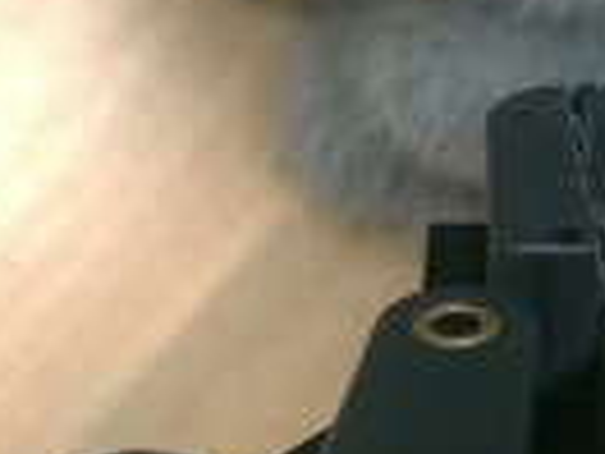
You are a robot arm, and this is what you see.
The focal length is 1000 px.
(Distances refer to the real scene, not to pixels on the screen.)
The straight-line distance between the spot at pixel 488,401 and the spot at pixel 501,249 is 1.8 centimetres.
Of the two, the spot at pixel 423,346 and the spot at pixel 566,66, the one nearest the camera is the spot at pixel 423,346.
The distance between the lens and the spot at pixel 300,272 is 12.9 centimetres.
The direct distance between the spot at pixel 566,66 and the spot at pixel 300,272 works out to 4.2 centimetres.
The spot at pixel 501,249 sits 8.1 centimetres from the camera.
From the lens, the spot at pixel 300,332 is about 12.7 centimetres away.
